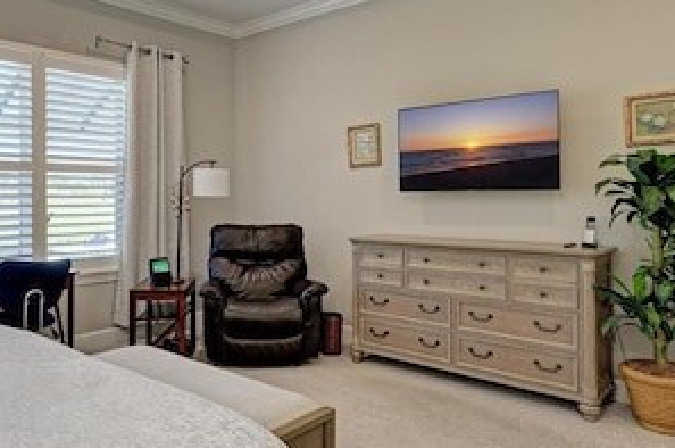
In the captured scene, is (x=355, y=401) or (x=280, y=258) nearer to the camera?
(x=355, y=401)

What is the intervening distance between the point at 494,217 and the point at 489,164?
37 cm

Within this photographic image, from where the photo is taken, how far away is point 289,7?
4933 millimetres

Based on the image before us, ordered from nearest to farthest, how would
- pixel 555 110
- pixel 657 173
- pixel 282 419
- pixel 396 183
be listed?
pixel 282 419 < pixel 657 173 < pixel 555 110 < pixel 396 183

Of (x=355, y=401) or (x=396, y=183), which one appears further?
(x=396, y=183)

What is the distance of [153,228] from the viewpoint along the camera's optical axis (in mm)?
4603

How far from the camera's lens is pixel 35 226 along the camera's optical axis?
391 cm

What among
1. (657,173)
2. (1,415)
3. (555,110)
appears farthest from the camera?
(555,110)

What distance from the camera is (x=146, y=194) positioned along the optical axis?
4563 mm

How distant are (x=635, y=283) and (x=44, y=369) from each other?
9.46 feet

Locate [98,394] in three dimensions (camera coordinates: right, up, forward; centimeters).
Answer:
(-71, -49, 164)

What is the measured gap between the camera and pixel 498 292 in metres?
3.75

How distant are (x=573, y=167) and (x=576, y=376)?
1.26m

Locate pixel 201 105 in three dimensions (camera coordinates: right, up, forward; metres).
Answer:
(-1.28, 1.10, 5.17)

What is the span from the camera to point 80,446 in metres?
1.30

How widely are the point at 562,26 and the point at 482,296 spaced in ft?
5.81

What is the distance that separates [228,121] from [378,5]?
69.9 inches

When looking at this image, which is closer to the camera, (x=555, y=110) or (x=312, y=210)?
(x=555, y=110)

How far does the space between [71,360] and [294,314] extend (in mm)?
2317

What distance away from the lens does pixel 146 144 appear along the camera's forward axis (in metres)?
4.54

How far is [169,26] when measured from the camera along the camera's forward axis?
4803 mm

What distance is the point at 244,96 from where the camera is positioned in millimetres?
5480

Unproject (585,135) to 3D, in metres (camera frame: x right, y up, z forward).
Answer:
(1.47, 0.56, 3.83)
